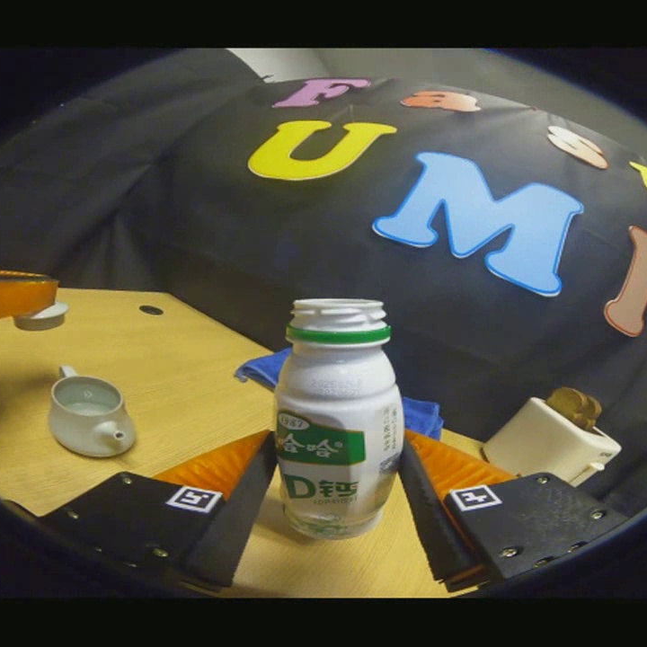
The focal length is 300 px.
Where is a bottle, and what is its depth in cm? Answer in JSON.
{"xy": [337, 392], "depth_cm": 11.0}
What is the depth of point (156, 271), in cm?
68.8
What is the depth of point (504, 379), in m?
0.455
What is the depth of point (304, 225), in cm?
54.1
